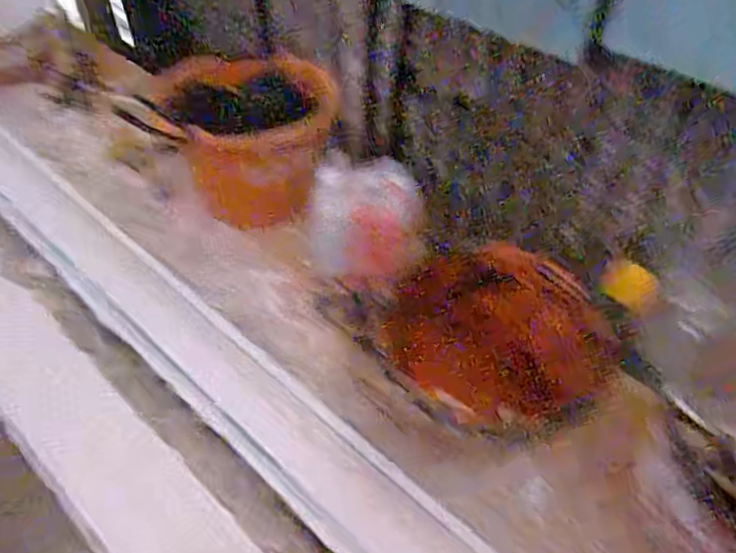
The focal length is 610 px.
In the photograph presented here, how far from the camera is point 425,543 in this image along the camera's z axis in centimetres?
61.3

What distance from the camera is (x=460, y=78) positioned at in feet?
2.49

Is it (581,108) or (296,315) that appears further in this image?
(296,315)

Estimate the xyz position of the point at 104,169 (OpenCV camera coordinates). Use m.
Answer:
(-0.514, -0.209, 1.194)

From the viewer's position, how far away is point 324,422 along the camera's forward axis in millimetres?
701

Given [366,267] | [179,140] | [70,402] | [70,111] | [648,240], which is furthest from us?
[70,111]

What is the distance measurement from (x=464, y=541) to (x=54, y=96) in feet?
4.14

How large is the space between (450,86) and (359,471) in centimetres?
47.1

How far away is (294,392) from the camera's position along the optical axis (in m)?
0.73

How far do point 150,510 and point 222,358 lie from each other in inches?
7.81

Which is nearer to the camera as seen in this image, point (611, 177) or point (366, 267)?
point (611, 177)

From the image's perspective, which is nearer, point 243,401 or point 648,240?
point 648,240

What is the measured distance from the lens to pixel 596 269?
0.68 meters

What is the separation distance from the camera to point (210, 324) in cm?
81.2

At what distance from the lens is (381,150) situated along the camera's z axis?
2.566 ft

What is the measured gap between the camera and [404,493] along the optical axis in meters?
0.65

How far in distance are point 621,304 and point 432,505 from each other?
0.965 ft

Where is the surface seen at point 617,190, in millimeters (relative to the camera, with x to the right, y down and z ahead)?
(263, -91, 646)

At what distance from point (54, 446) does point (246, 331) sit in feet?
0.89

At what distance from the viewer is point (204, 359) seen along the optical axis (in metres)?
0.76

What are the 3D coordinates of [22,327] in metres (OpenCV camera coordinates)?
(-0.444, 0.066, 0.786)

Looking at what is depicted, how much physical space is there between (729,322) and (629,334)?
0.11 meters

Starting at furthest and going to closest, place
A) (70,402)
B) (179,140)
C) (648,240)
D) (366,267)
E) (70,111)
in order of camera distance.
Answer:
1. (70,111)
2. (179,140)
3. (366,267)
4. (70,402)
5. (648,240)
